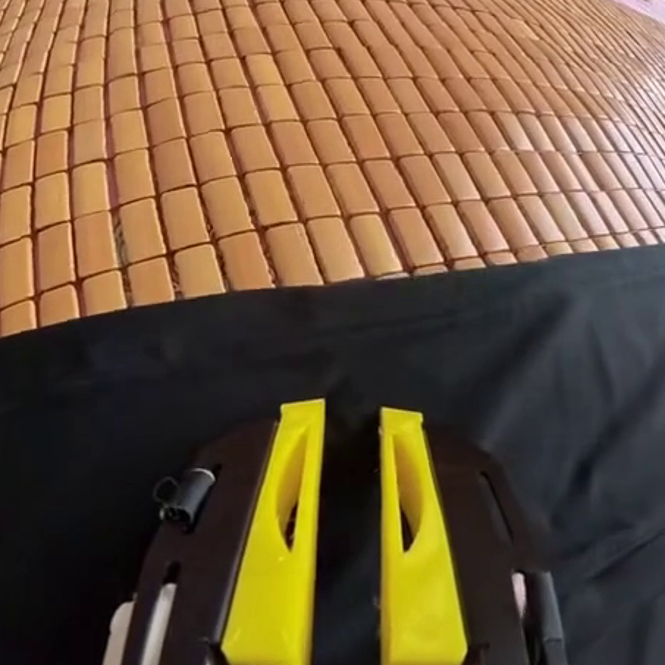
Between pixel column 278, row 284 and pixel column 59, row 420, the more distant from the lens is pixel column 278, row 284.
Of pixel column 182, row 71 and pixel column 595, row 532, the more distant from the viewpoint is pixel column 182, row 71.
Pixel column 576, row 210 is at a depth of 27.4 cm.
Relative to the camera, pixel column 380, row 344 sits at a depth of 20.5 cm.
